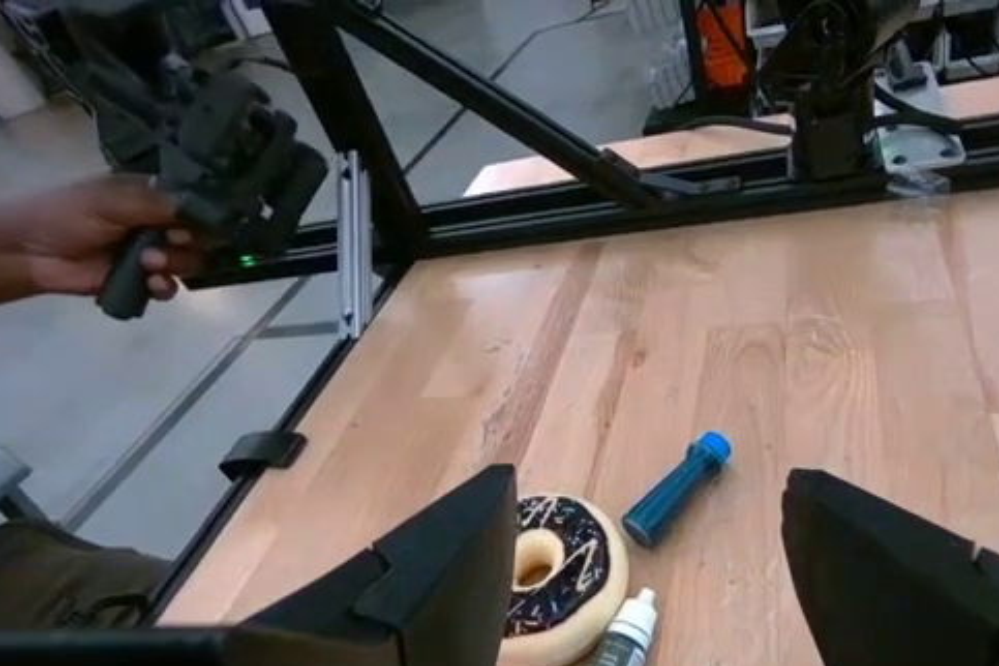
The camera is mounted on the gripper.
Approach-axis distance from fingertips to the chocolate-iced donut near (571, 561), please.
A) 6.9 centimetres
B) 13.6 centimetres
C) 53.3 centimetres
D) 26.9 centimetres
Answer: B
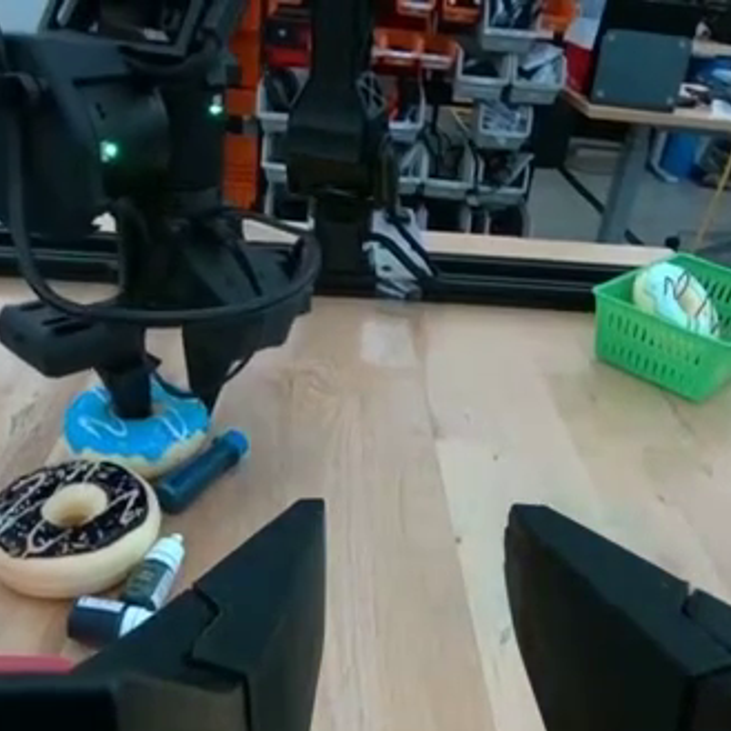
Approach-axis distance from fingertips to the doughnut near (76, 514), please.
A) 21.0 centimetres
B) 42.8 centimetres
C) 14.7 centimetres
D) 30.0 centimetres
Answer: A
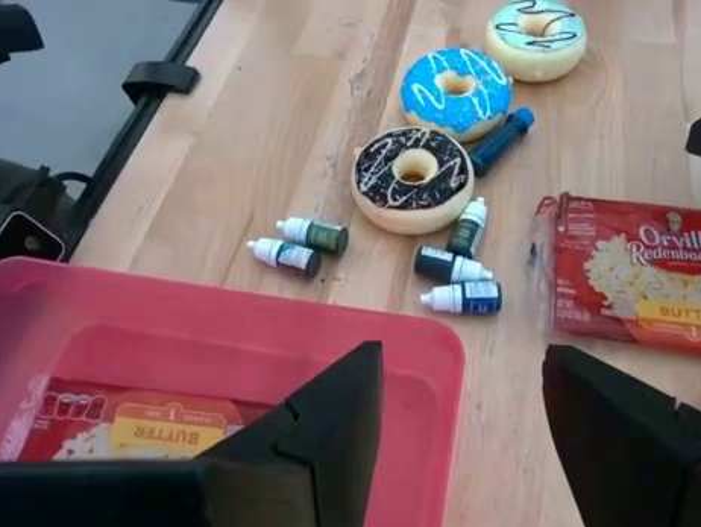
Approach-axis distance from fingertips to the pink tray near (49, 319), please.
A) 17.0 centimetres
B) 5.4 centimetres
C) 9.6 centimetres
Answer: A
